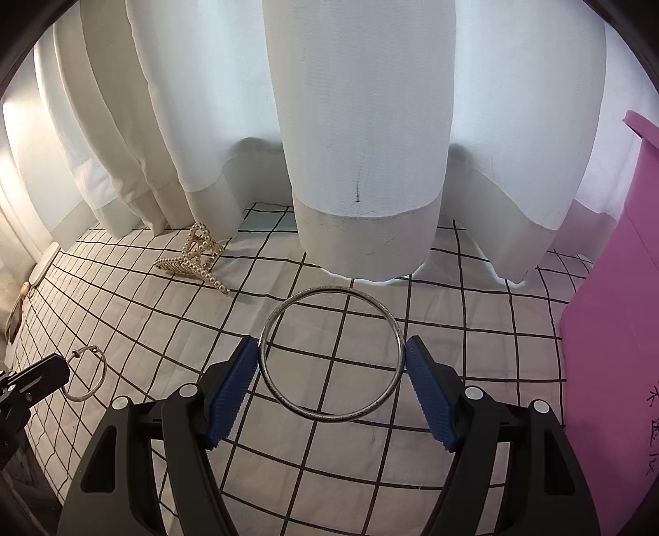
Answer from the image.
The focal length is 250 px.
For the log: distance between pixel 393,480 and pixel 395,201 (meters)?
~0.172m
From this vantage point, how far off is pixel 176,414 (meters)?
~0.061m
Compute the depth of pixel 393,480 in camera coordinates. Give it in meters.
~0.116m
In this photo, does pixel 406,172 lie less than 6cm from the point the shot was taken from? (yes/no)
no
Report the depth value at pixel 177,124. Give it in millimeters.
~151mm
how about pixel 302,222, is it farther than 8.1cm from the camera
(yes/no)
yes
